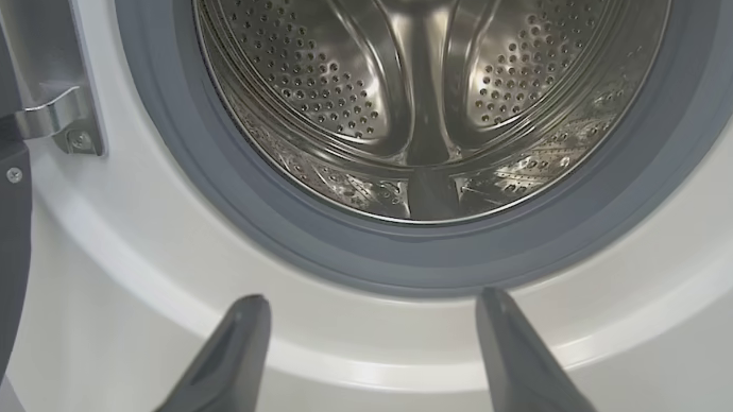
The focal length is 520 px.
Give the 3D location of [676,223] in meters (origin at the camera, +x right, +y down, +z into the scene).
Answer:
(0.191, 0.011, 0.316)

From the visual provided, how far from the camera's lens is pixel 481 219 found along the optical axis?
1.235 ft

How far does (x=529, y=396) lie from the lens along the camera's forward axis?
7.7 centimetres

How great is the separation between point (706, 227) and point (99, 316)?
0.387 metres

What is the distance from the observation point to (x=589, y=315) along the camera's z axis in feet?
1.183

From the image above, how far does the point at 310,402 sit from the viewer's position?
39.1 centimetres

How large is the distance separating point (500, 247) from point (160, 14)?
241 mm

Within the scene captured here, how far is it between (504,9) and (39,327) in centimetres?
50.1

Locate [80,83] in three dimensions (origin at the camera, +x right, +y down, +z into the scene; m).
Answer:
(-0.142, -0.061, 0.265)

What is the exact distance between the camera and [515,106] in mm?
611

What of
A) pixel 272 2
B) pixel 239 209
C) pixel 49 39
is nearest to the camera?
pixel 49 39

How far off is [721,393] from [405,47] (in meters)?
0.431

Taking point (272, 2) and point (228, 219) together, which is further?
point (272, 2)

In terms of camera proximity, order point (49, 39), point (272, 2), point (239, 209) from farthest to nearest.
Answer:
point (272, 2)
point (239, 209)
point (49, 39)

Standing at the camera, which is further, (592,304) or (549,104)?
(549,104)

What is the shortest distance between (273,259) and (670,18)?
0.886 feet

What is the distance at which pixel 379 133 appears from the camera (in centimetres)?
62.5

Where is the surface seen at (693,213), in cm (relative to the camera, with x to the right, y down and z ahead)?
(19.9, 0.5, 31.2)

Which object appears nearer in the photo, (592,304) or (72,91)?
(72,91)

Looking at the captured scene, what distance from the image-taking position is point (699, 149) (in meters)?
0.285

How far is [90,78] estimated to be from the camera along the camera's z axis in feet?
0.866

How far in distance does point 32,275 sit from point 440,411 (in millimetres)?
291

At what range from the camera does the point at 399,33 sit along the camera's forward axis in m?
0.563
